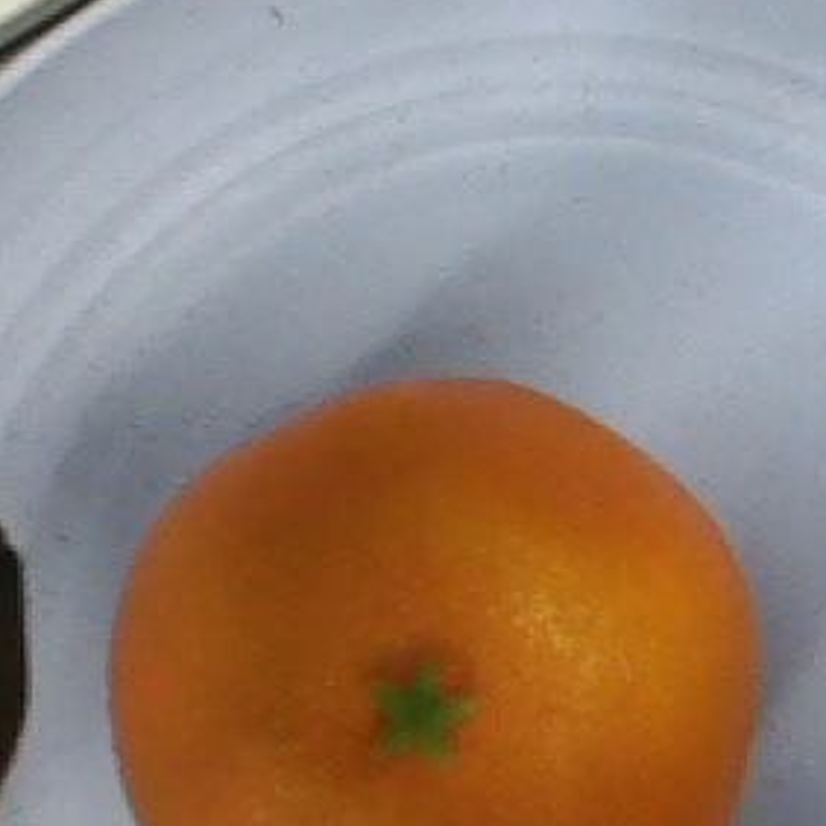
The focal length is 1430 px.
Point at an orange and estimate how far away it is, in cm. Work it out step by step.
Position in the image: (434, 640)
Opposite edges: (112, 705), (754, 705)
Size in the image = 754 - 112 = 642 px
Physical size ≈ 7.0 cm
Distance from the camera = focal length × physical size / size in the image = 1430 × 7.0 / 642 = 15.6 cm
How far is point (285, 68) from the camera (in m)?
0.21
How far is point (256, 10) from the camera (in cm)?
20.9
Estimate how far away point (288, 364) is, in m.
0.22
